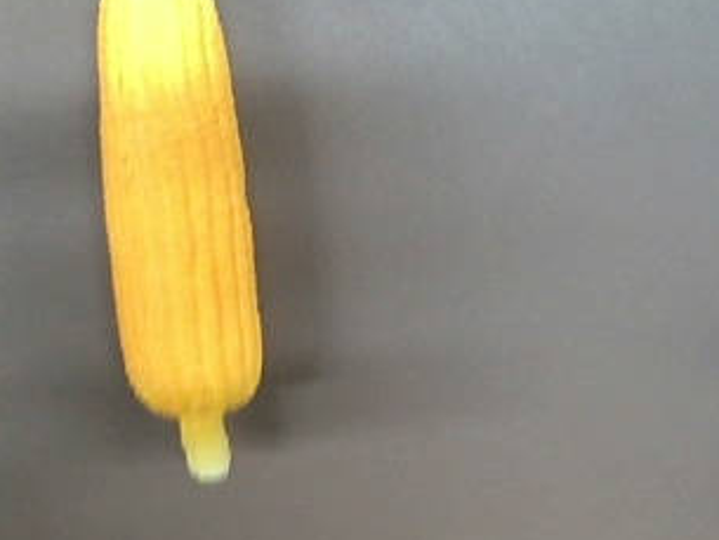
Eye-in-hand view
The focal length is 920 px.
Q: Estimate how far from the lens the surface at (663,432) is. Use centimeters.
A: 36.1 cm, roughly.
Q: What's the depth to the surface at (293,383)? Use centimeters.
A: 35.4 cm, roughly.
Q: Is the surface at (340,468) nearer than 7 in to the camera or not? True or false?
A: false
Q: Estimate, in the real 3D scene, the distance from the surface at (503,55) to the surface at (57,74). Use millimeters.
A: 156 mm or so.
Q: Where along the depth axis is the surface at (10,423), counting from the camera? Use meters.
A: About 0.358 m.
